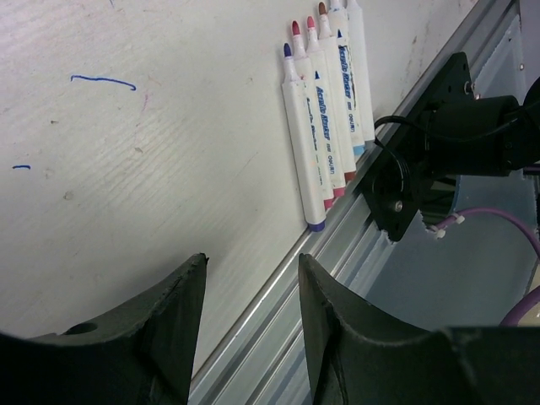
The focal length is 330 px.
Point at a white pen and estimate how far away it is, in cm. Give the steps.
Pixel: (293, 86)
Opposite edges: (286, 43), (318, 231)
Apparent size = √((318 - 286)² + (231 - 43)²) = 191 px
Real size ≈ 11.2 cm
Distance = focal length × real size / apparent size = 330 × 11.2 / 191 = 19.4 cm
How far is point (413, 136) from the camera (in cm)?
27.0
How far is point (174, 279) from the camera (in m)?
0.107
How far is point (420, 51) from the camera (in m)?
0.289
